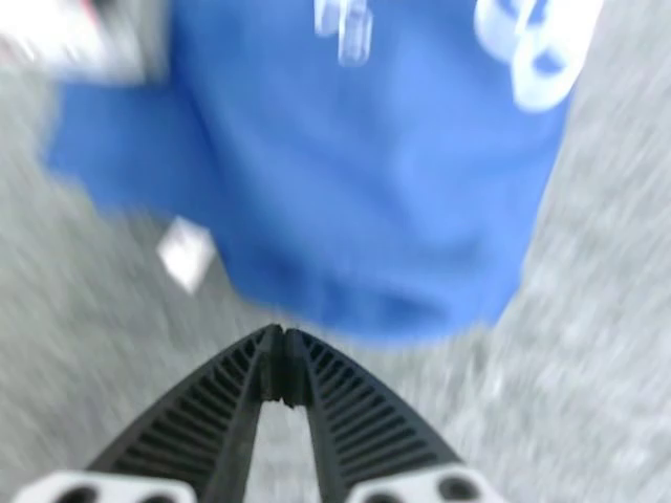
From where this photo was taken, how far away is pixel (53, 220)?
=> 20.6 centimeters
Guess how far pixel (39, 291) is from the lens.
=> 19.8 centimeters
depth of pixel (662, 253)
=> 18.1 centimeters
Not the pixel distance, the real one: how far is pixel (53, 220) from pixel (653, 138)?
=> 25.1 centimeters
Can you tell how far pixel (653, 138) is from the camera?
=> 19.1 centimeters
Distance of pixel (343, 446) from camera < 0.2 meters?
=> yes
